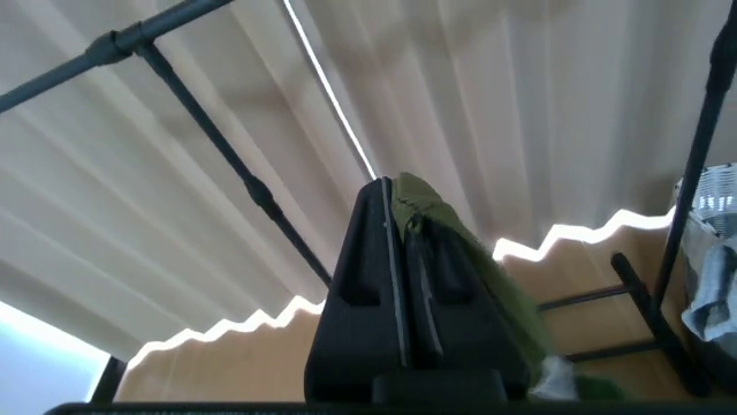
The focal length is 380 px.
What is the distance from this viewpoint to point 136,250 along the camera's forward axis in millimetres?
1207

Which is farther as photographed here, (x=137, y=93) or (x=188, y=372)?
(x=188, y=372)

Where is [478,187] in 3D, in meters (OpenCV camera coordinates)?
(0.325, -0.052, 1.057)

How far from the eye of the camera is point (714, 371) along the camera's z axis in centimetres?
85.4

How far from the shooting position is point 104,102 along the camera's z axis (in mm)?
868

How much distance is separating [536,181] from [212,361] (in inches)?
53.29

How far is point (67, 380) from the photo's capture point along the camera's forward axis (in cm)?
146.7

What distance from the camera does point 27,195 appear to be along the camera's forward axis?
3.400ft

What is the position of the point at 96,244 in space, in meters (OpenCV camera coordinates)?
(-0.855, 0.127, 1.190)

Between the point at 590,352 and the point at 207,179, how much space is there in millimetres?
1135

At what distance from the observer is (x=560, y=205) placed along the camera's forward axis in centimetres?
112.5

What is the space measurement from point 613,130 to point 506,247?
50.6 centimetres

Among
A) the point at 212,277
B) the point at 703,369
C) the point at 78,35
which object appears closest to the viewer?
the point at 78,35

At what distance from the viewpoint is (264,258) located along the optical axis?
1.274 meters

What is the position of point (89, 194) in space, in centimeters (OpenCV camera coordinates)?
(-77.2, -3.1, 104.7)

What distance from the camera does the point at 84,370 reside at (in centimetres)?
153.9

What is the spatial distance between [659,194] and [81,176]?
1.617m

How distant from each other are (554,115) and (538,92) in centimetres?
9.0

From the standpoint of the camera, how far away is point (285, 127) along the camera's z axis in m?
0.920

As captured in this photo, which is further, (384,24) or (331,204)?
(331,204)

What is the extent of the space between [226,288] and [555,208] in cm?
114.5

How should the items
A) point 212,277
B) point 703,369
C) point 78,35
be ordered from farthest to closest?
point 212,277
point 703,369
point 78,35
